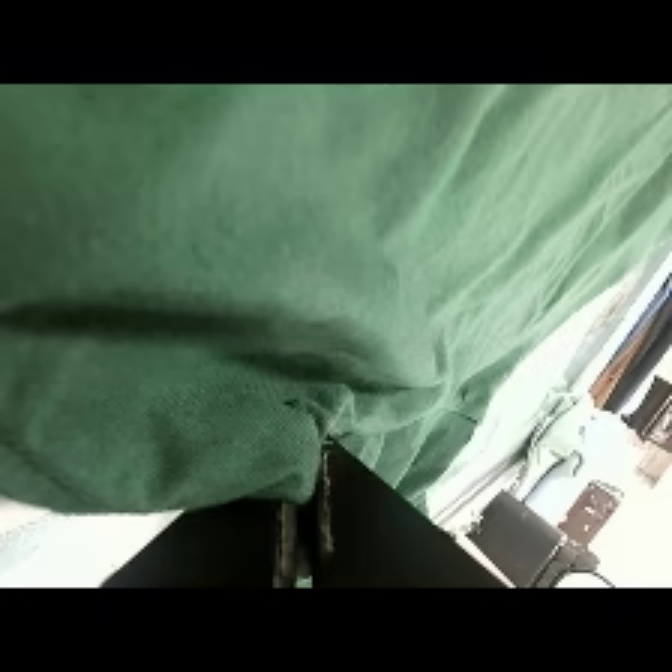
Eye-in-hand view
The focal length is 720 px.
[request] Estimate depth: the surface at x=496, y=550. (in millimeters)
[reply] 667 mm
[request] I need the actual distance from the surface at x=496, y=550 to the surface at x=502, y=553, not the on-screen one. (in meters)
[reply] 0.007 m
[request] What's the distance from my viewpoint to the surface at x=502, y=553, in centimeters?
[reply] 66.2 cm
